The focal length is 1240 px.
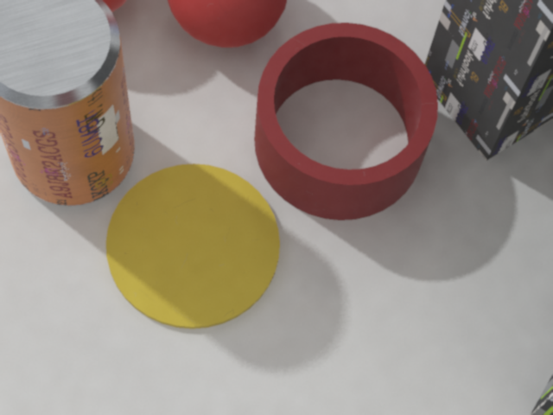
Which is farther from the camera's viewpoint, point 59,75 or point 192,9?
point 192,9

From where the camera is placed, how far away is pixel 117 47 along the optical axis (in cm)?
56.1

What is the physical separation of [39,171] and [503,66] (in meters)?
0.234

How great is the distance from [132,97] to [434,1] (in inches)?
7.20

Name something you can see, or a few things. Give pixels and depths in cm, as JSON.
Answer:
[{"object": "can", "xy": [64, 98], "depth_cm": 54.8}]

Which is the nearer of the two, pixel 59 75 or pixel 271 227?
pixel 59 75

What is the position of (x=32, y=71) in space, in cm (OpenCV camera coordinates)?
(-10.8, -6.0, 55.1)

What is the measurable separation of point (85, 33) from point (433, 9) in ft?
0.780

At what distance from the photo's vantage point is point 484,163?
67.9 centimetres

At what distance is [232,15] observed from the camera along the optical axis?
65.2 centimetres

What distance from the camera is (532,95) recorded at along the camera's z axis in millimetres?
623

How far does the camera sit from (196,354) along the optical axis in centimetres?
63.1

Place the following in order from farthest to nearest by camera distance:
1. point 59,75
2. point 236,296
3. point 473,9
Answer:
point 236,296 > point 473,9 > point 59,75

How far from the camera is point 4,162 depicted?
66.6 centimetres

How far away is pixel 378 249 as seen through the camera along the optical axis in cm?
65.7

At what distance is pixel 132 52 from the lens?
27.36 inches

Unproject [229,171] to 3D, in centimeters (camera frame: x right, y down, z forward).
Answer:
(-2.5, -1.9, 66.6)

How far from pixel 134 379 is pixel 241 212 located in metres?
0.105
